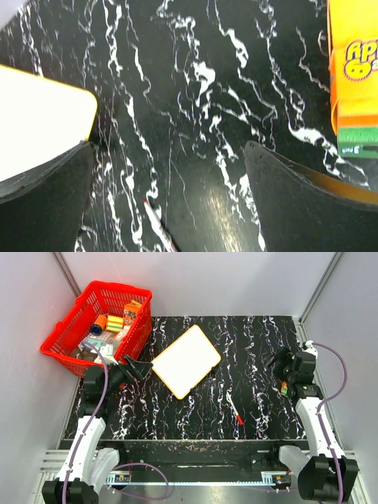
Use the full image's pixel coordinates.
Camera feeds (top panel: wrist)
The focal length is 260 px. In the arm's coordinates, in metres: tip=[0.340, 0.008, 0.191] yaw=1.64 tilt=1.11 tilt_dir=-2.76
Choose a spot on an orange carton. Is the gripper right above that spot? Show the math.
Orange carton: pixel (356, 65)
Going straight down, the gripper lands at: (253, 150)
Offset right in the picture ~ 0.101 m
Offset up in the picture ~ 0.063 m
Picture right, in the arm's axes = (cos(yaw), sin(yaw)) = (cos(1.64), sin(1.64)) = (-0.069, 0.998)
Picture up, in the arm's axes = (-sin(yaw), cos(yaw)) = (-0.998, -0.069)
Move = offset right * picture right + offset up * picture up = 0.101 * (-0.069, 0.998) + 0.063 * (-0.998, -0.069) = (-0.070, 0.096) m
Target = tip + move = (0.340, 0.008) + (-0.070, 0.096) = (0.270, 0.104) m
Distance to move = sqrt((-0.070)**2 + 0.096**2) = 0.119 m
Lined up (within 0.02 m)? 0.119 >= 0.02, so no
